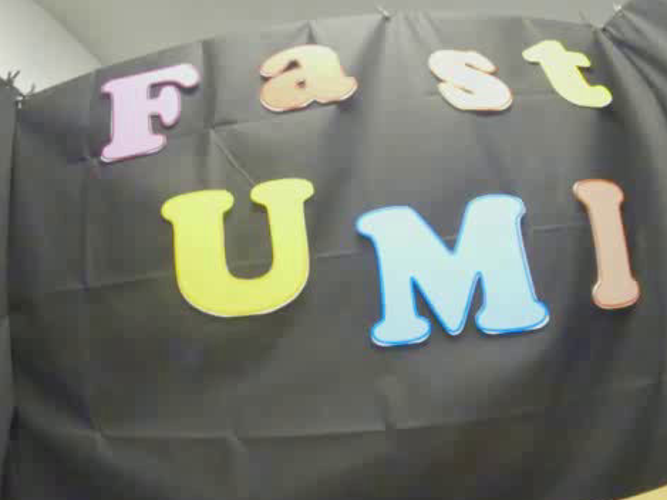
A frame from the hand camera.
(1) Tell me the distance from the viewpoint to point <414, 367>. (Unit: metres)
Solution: 0.913 metres.
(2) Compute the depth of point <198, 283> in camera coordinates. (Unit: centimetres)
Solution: 104.4 centimetres.
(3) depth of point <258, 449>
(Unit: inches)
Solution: 35.4 inches.
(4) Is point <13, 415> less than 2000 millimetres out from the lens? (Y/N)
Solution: Y.
